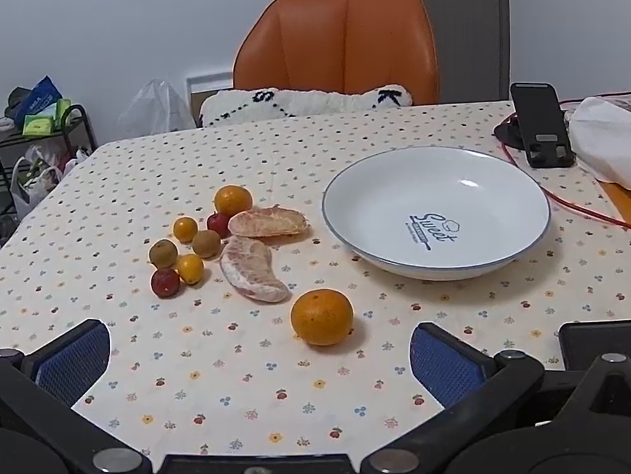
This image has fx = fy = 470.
**Compared to 9 centimeters, is the lone orange @ x=321, y=316 wider? Reply YES or NO.**
NO

**Tell me the distance between the camera and the lone orange @ x=321, y=316. Report lengths in centimetres. Digits only.**
30.8

**Give the 3D distance separating the white bowl @ x=437, y=171 and the stand @ x=541, y=133. Report lengths in centimetres. Digits only.**
16.5

**In this picture, how far from the camera is the stand @ x=541, y=133? Report lengths in centimetres. Digits only.**
48.7

